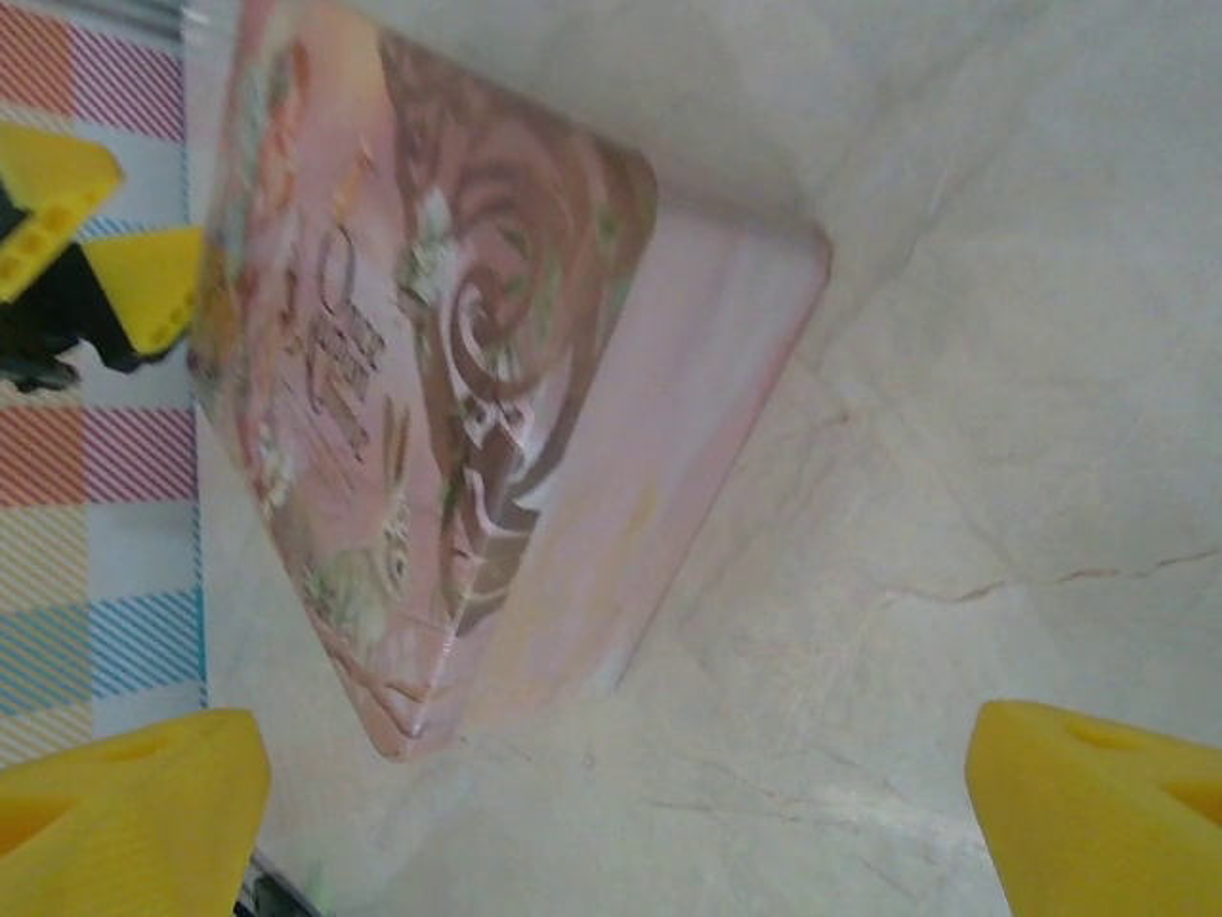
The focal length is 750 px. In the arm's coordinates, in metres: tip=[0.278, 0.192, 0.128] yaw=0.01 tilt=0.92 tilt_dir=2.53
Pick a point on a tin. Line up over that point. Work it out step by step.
Tin: pixel (461, 383)
Going straight down, the gripper lands at: (982, 618)
Offset right in the picture ≈ -0.084 m
Offset up in the picture ≈ 0.056 m
Picture right, in the arm's axes = (cos(yaw), sin(yaw)) = (cos(0.01), sin(0.01)) = (1.000, 0.010)
Picture up, in the arm's axes = (-sin(yaw), cos(yaw)) = (-0.010, 1.000)
Move = offset right · picture right + offset up · picture up = -0.084 · (1.000, 0.010) + 0.056 · (-0.010, 1.000) = (-0.085, 0.055) m
Target = tip + move = (0.278, 0.192) + (-0.085, 0.055) = (0.193, 0.247) m
Distance to move = √((-0.085)² + 0.055²) = 0.101 m
Lined up before moving (within 0.02 m)? 0.101 ≥ 0.02, so no
